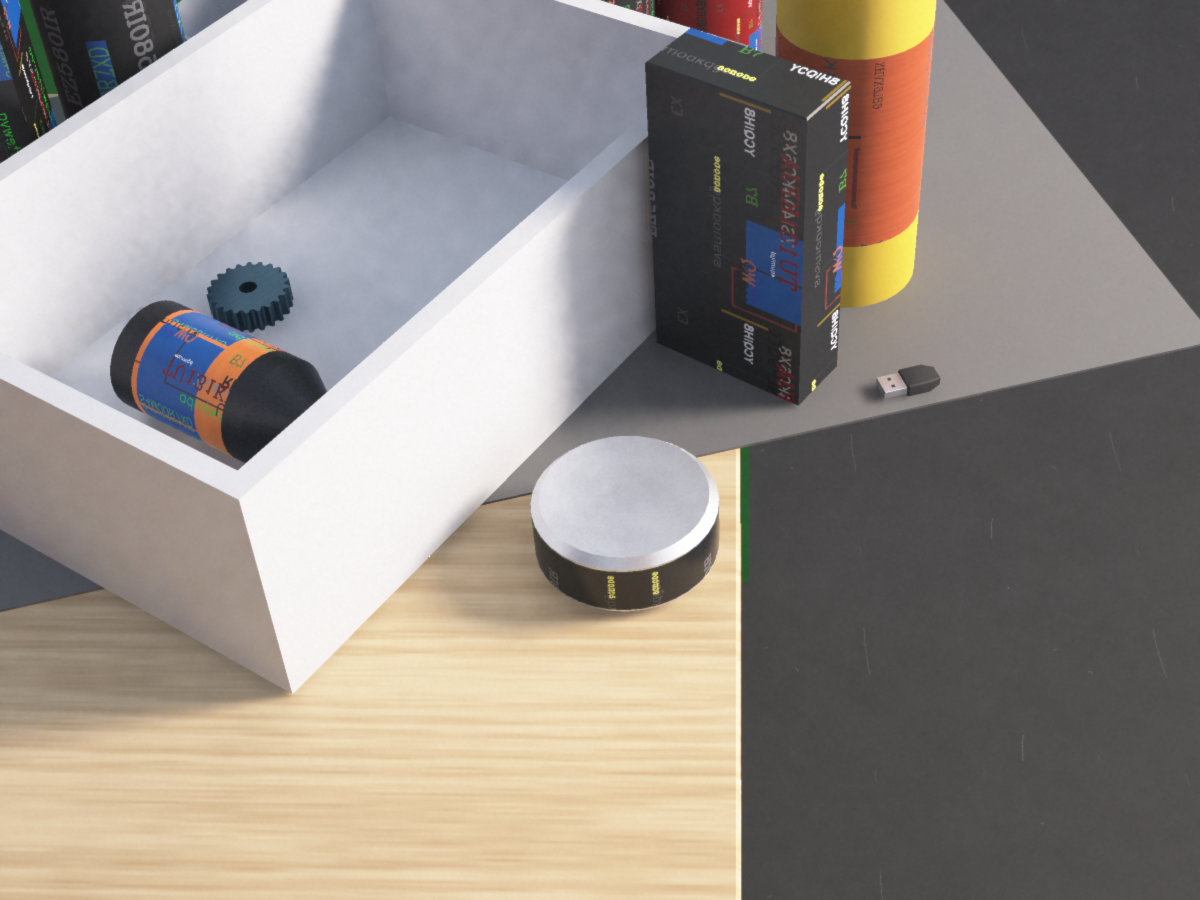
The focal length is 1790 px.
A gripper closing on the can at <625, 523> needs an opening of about 8.3 centimetres.
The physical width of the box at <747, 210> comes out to 9.5 centimetres.
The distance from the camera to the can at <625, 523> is 79.2 centimetres.
